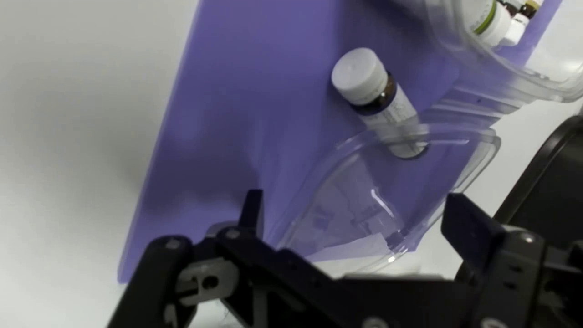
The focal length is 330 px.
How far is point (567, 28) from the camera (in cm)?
29.3
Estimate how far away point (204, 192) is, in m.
0.151
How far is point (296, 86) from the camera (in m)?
0.151
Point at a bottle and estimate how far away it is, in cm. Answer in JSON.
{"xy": [367, 85], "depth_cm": 14.7}
